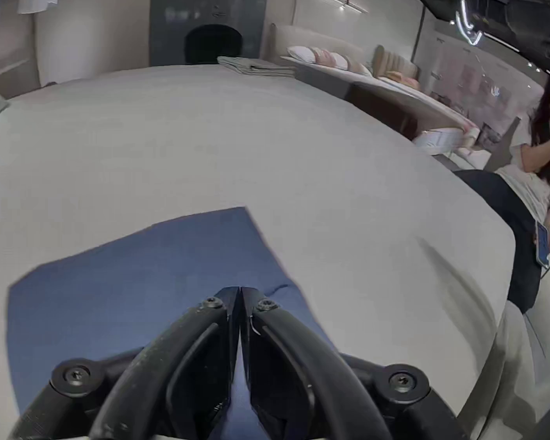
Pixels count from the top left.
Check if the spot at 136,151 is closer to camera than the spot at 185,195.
No
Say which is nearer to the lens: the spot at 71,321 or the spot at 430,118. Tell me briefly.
It's the spot at 71,321.
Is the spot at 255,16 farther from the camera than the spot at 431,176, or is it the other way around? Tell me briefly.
That would be the spot at 255,16.
